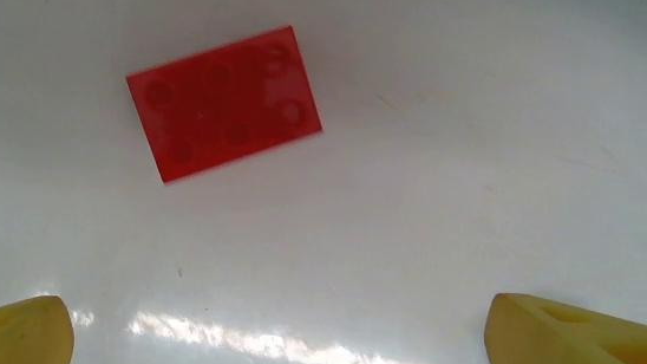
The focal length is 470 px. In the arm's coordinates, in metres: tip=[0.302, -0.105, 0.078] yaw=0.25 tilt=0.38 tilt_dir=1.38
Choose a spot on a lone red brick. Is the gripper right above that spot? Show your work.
Lone red brick: pixel (224, 103)
Spot straight below the gripper: (246, 234)
Offset right in the image: about -0.008 m
Offset up in the image: about 0.043 m
Image right, in the arm's axes = (cos(yaw), sin(yaw)) = (cos(0.25), sin(0.25)) = (0.969, 0.247)
Image up, in the arm's axes = (-sin(yaw), cos(yaw)) = (-0.247, 0.969)
Move = offset right * image right + offset up * image up = -0.008 * (0.969, 0.247) + 0.043 * (-0.247, 0.969) = (-0.018, 0.040) m
Goal = tip + move = (0.302, -0.105) + (-0.018, 0.040) = (0.284, -0.065) m
Distance to move = sqrt((-0.018)^2 + 0.040^2) = 0.044 m
Lined up (within 0.02 m)? 0.044 >= 0.02, so no
